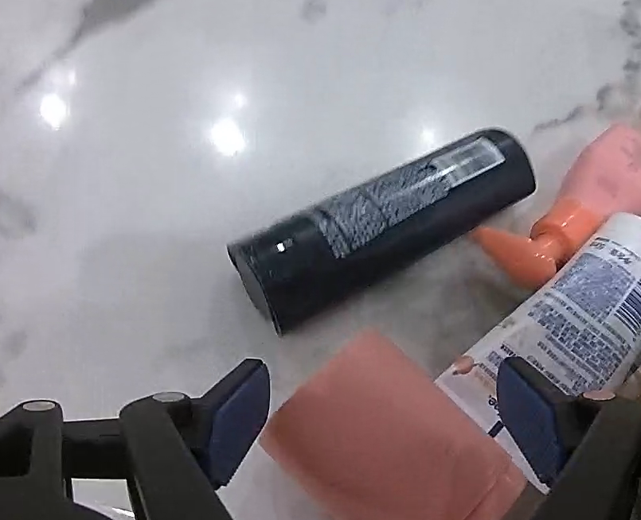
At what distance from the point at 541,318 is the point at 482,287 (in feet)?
0.163

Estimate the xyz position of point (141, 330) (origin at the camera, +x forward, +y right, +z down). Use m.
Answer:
(0.232, -0.072, 0.028)

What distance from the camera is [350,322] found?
0.240 meters

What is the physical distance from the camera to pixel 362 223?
22.7cm

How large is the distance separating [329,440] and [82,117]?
21.0 centimetres

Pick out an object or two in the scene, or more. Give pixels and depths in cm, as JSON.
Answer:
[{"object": "pink bottle", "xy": [619, 172], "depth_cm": 23.9}]

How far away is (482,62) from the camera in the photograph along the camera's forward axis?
0.326 m

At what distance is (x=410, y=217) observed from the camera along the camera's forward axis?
0.232m

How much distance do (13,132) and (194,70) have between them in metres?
0.103

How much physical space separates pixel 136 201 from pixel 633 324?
0.702 ft

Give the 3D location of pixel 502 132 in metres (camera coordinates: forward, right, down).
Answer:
(0.258, 0.082, -0.058)

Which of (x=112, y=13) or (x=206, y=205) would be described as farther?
(x=112, y=13)

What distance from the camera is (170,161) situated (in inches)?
10.78

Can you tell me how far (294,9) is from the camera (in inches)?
13.22

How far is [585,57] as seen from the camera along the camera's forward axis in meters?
0.342

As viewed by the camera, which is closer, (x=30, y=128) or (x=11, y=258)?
(x=11, y=258)

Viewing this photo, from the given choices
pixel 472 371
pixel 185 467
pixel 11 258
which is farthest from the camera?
pixel 11 258

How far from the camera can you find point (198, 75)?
0.992 feet
